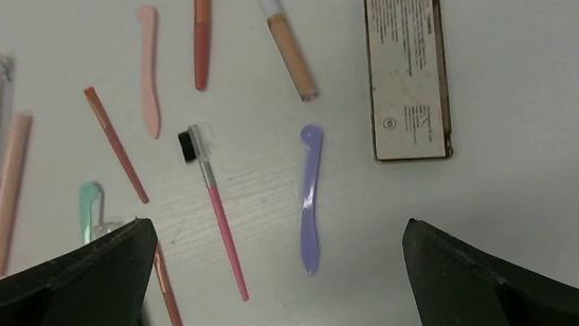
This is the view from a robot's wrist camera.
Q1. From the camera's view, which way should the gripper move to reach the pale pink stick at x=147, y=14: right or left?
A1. Left.

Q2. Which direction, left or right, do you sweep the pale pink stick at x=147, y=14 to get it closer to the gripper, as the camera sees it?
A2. Right.

